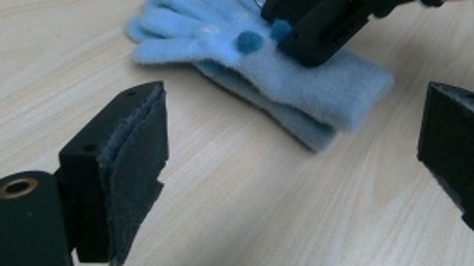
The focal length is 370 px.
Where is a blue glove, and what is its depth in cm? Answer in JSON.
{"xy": [209, 26], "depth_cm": 18.5}
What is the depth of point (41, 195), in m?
0.060
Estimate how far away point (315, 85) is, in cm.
17.1
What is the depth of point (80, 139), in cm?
6.9
